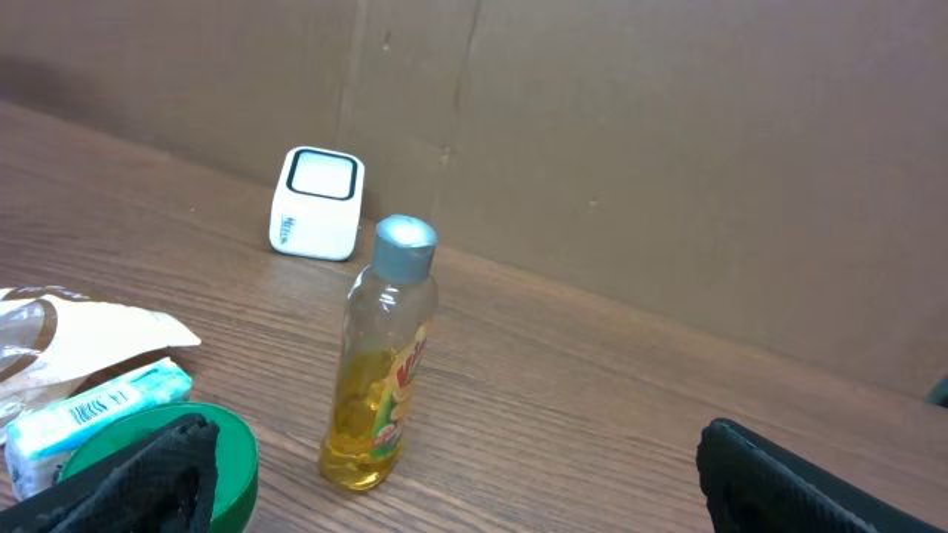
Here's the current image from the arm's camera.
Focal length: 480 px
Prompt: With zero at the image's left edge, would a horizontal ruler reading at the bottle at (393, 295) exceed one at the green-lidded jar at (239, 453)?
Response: yes

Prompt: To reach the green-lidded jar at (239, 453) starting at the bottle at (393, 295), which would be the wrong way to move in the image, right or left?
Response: right

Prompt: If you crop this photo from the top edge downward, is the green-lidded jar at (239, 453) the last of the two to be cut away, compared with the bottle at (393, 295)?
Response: yes

